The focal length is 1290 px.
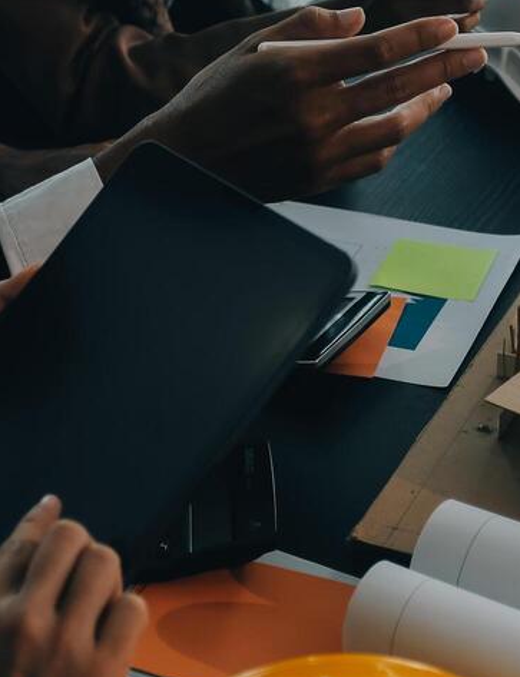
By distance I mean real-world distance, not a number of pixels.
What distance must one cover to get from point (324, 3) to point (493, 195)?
0.93 ft

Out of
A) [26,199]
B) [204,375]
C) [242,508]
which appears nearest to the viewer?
[204,375]

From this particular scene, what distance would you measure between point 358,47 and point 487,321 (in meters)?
0.24

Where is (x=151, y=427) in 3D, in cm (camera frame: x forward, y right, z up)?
(65, -5, -4)

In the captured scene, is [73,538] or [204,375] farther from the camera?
[204,375]

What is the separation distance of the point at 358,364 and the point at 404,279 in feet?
0.43

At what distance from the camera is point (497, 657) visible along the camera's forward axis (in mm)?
639

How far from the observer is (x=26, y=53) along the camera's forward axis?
127 cm

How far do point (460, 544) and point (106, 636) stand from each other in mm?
256

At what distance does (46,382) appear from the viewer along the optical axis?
0.71 m

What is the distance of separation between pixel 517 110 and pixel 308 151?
1.38 feet

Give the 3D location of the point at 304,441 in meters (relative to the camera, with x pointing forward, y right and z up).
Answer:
(0.90, 0.03, -0.07)

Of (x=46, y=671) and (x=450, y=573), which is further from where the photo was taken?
(x=450, y=573)

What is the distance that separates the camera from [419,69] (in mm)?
916

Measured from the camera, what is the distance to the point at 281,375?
64 centimetres

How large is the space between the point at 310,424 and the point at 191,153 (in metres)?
0.22

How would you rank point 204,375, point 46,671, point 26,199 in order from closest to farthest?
point 46,671
point 204,375
point 26,199

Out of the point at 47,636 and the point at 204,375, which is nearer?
the point at 47,636

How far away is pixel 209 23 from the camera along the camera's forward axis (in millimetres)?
1533

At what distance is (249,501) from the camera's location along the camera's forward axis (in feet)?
2.67

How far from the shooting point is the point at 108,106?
1.27 metres

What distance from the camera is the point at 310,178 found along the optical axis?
3.24 ft

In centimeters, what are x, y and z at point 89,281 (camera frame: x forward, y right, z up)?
(74, -10, 3)
